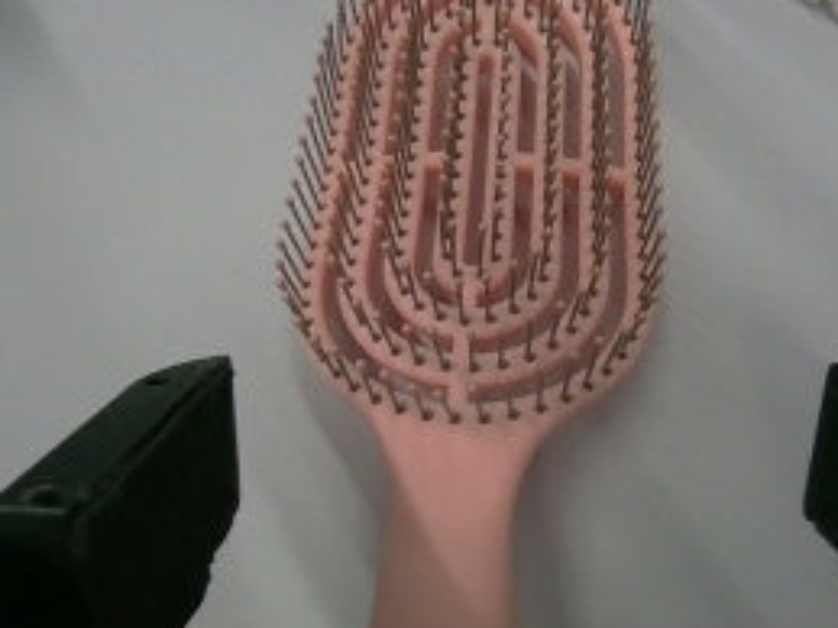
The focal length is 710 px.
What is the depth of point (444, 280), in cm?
13.2
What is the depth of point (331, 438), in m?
0.14
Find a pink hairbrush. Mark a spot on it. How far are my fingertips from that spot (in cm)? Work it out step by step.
Where the fingertips would meet: at (507, 380), depth ≈ 11.2 cm
Pink hairbrush: at (470, 267), depth ≈ 13.3 cm
Forward = object depth − fingertip depth = 13.3 − 11.2 = 2.1 cm
Right of the fingertips ≈ -0.5 cm
Down from the fingertips ≈ -2.0 cm
Straight-line distance = √(forward² + right² + down²) = √(2.1² + (-0.5)² + (-2.0)²) = 2.9 cm
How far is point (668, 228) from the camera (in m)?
0.15
